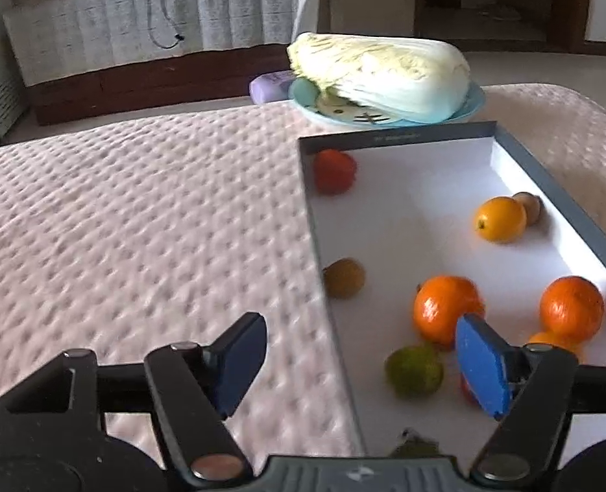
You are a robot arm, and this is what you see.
The point at <48, 222> and the point at <568, 23>: which of them is farther from the lens?
A: the point at <48, 222>
B: the point at <568, 23>
Answer: B
What's the distance to the point at <573, 148> from the camera position?
A: 0.2 m
B: 0.4 m
C: 0.9 m
Answer: B
How far away does the point at <534, 67> sit from the point where this was shot?
A: 1.1 m
B: 2.1 m
C: 3.9 m
D: 0.6 m
Answer: B
